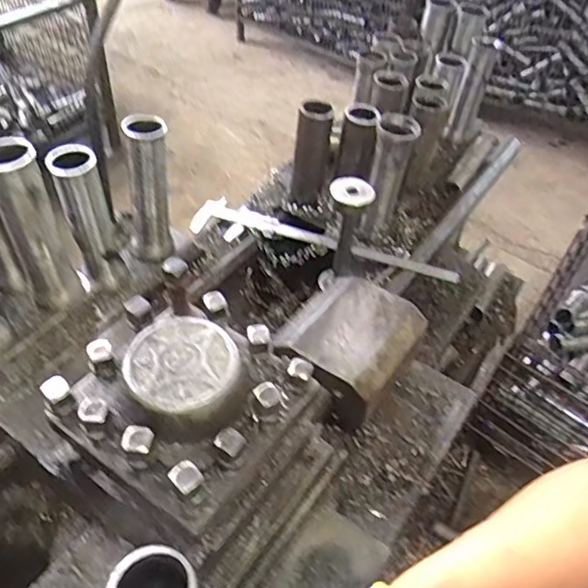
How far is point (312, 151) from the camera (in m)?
0.865
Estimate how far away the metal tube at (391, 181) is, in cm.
85.1
